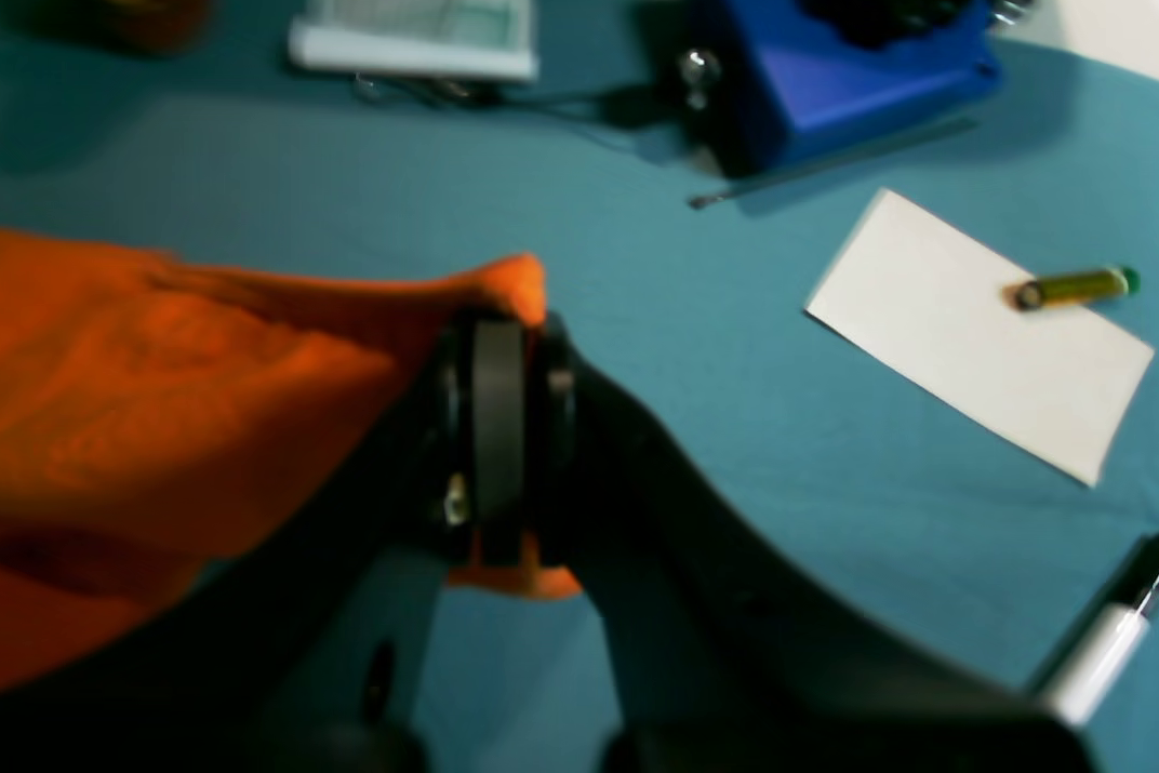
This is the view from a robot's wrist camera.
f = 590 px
(1) How long do you think the white card is in mm? Tell me briefly.
Solution: Probably 141 millimeters.
